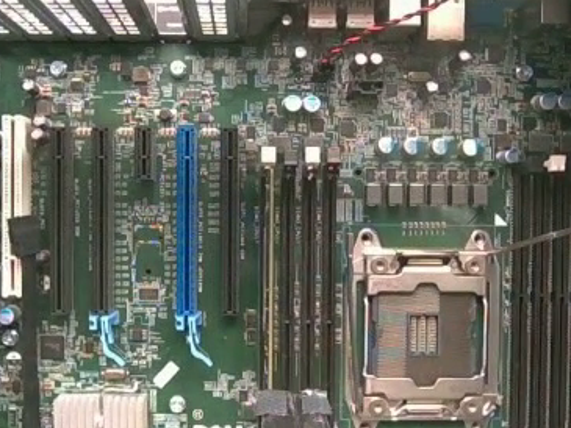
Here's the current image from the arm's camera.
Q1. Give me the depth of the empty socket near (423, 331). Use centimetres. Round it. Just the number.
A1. 31

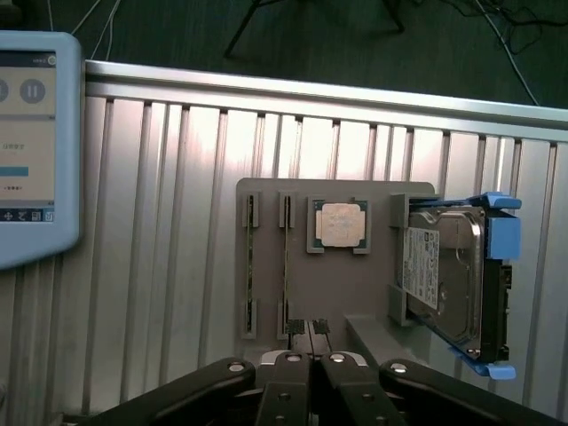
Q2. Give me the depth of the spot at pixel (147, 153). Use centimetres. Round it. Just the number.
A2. 37

